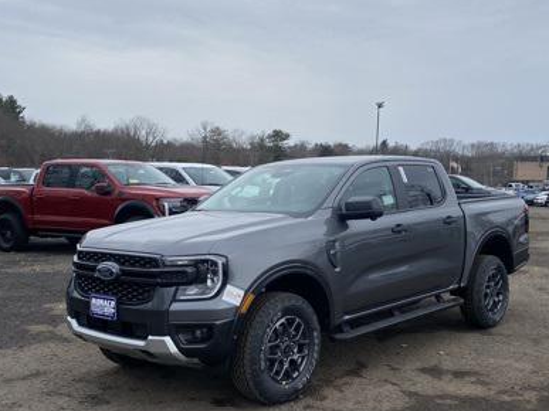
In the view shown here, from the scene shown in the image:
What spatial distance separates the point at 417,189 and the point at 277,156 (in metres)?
62.9

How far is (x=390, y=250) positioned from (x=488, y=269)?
6.07 ft

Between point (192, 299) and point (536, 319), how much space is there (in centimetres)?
501

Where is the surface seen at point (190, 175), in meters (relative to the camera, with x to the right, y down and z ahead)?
(-2.12, -0.77, 17.94)

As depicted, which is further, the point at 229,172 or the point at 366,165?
the point at 229,172

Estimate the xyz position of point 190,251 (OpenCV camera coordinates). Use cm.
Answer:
(-56, 31, 479)

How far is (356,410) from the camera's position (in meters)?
5.00

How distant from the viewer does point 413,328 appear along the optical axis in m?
7.59

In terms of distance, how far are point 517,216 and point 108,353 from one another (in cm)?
488

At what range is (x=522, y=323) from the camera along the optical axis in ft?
25.8

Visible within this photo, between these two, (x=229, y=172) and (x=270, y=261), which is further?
(x=229, y=172)

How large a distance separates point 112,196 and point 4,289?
120 inches

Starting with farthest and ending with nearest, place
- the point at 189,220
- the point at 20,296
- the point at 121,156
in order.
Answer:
the point at 121,156
the point at 20,296
the point at 189,220

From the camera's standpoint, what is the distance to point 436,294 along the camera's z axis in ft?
22.0

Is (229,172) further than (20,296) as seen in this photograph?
Yes

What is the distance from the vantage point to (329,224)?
18.1 feet

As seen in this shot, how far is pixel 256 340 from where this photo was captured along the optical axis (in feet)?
15.8

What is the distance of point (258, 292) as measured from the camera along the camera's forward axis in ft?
16.0

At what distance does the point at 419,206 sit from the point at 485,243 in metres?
1.31

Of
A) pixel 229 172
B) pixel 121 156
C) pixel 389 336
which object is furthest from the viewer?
pixel 121 156

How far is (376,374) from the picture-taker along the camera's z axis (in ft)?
19.2

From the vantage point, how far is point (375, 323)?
5.85m

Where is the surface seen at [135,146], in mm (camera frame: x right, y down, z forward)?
(-15498, -6585, 79313)
